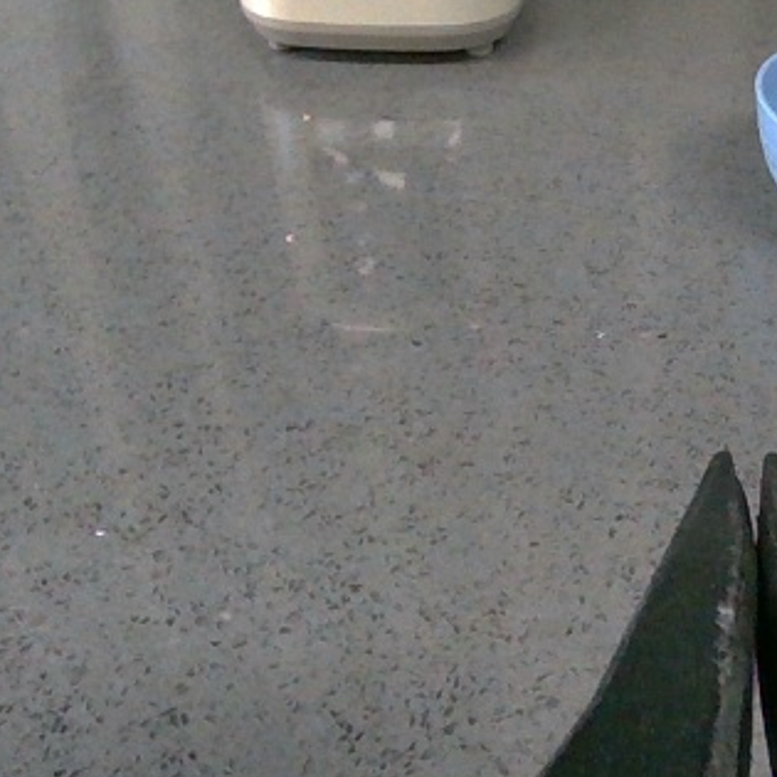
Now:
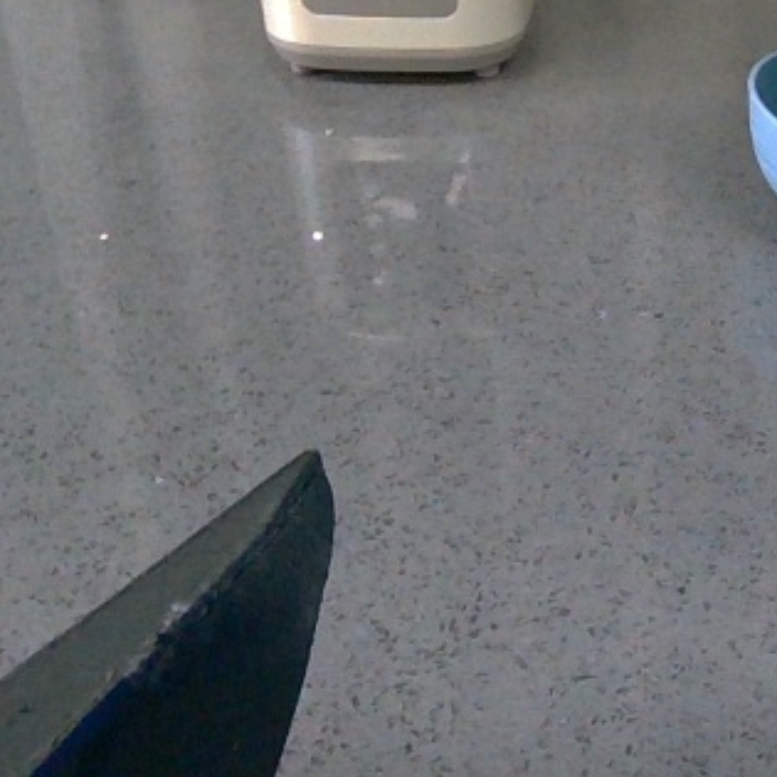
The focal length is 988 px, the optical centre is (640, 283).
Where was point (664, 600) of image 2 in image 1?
hidden
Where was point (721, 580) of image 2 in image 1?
hidden
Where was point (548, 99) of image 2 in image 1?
[545, 82]
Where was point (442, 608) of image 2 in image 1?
[413, 698]
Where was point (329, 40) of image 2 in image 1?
[307, 16]
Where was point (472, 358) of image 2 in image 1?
[455, 387]
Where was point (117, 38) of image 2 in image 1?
[83, 8]
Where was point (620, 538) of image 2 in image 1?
[616, 611]
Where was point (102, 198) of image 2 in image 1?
[56, 192]
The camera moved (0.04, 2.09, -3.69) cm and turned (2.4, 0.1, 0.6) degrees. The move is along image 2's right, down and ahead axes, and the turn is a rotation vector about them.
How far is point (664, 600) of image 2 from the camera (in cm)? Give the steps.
Match in image 1: hidden, so can't triangulate
Depth by eye ≈ 26.9 cm
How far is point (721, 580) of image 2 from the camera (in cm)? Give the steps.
Match in image 1: hidden, so can't triangulate
Depth by eye ≈ 27.6 cm
